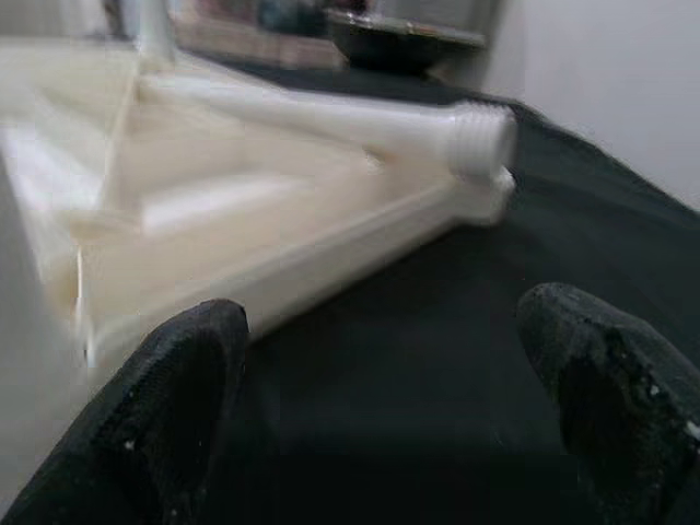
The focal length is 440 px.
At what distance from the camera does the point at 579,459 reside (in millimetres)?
77

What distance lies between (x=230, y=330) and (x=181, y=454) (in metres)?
0.026

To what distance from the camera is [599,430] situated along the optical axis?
7.2cm

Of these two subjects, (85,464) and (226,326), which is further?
(226,326)

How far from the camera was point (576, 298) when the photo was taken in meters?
0.088

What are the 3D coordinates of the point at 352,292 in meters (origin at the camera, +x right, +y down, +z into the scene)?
(0.001, 0.019, 0.237)

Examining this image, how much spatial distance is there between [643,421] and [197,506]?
71 millimetres

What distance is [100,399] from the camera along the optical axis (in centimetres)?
6.3

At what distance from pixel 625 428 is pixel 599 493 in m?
0.013

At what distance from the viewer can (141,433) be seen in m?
0.061

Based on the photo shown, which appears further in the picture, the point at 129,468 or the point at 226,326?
the point at 226,326

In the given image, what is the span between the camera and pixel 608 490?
0.070m

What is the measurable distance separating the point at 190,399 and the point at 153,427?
0.011 metres

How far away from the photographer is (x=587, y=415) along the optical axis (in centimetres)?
7.5

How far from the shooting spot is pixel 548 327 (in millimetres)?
88

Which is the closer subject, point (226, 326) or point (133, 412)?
point (133, 412)

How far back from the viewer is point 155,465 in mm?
63

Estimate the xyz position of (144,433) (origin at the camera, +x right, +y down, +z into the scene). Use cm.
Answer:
(-2.8, 2.4, 6.1)

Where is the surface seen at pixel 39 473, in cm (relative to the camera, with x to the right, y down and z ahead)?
(-4.0, 2.8, 5.7)

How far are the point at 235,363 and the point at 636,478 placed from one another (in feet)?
0.238
